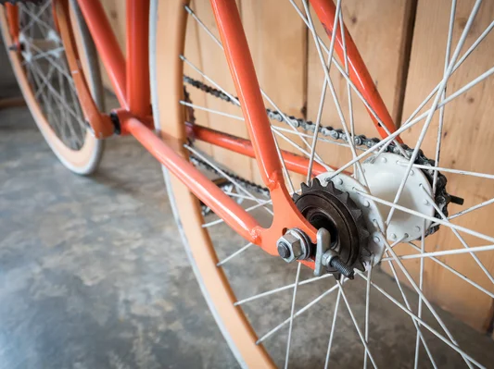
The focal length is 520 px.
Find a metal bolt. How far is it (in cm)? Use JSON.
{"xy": [337, 264], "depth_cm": 28.9}
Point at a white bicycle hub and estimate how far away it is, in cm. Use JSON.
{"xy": [361, 214], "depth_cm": 30.2}
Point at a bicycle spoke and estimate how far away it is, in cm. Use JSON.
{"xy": [231, 96], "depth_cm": 40.7}
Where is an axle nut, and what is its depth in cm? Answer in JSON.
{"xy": [294, 246], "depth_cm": 30.1}
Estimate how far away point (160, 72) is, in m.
0.419
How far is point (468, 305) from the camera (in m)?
0.485
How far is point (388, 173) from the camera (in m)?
0.318
